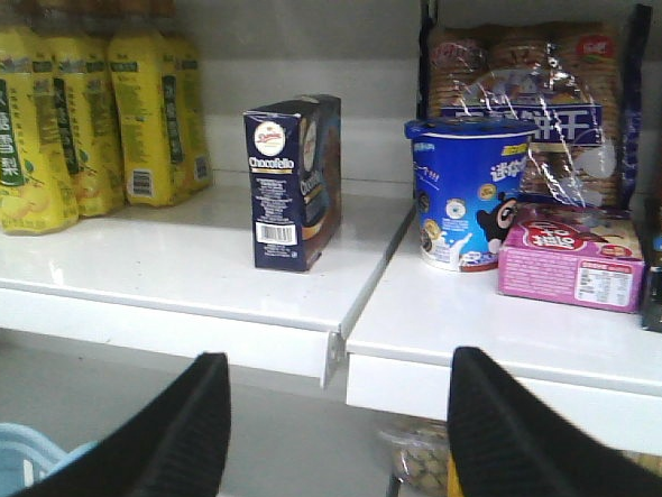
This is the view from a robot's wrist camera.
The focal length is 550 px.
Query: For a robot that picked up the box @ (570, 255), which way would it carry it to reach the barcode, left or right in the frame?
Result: Left.
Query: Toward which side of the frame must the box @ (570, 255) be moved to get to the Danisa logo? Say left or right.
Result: Left.
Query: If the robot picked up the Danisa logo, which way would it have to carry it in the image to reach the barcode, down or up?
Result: Down.
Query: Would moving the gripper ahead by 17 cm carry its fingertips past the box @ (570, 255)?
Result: No.
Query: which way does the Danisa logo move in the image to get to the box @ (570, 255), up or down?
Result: Down.
